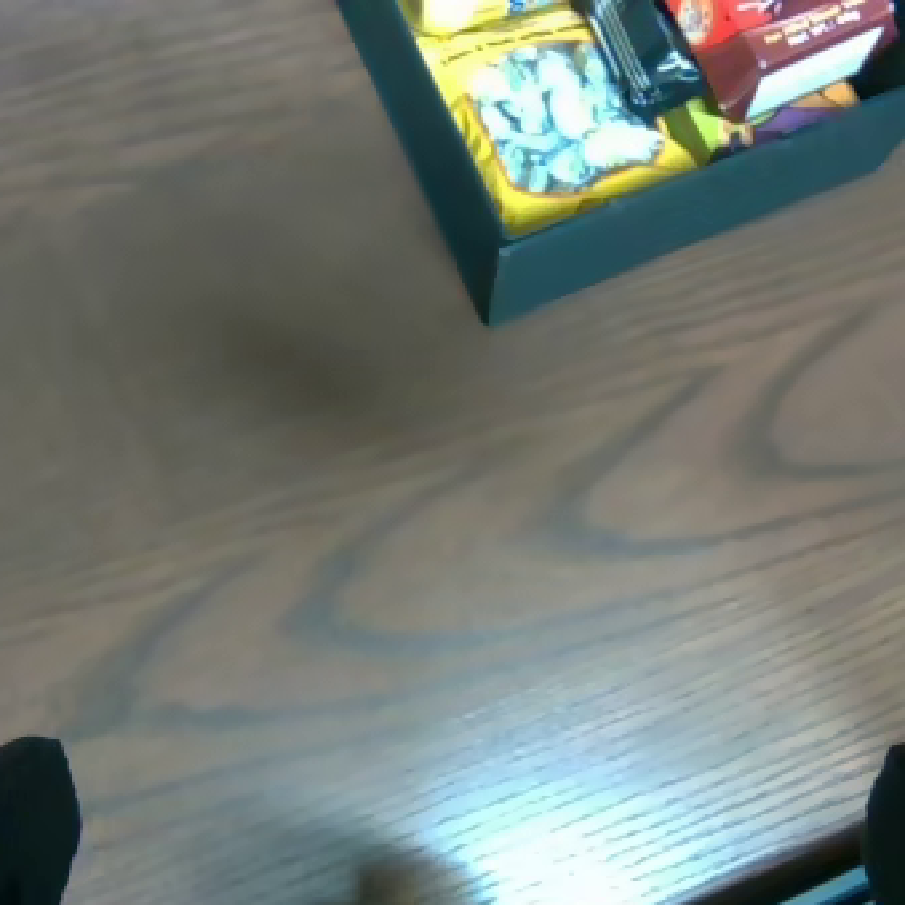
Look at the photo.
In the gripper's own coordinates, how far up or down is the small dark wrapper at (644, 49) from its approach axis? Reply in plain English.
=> For the arm to point straight at the small dark wrapper at (644, 49), its up/down shift in the tool frame is 7.6 cm up.
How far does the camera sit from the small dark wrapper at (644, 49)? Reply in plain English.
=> Roughly 35.9 cm from the viewpoint.
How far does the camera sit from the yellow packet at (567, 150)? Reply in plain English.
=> Roughly 36.6 cm from the viewpoint.
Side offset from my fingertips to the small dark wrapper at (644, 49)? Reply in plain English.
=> 7.5 cm to the right to line up with the small dark wrapper at (644, 49).
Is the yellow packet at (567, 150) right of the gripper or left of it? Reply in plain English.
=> My answer: right.
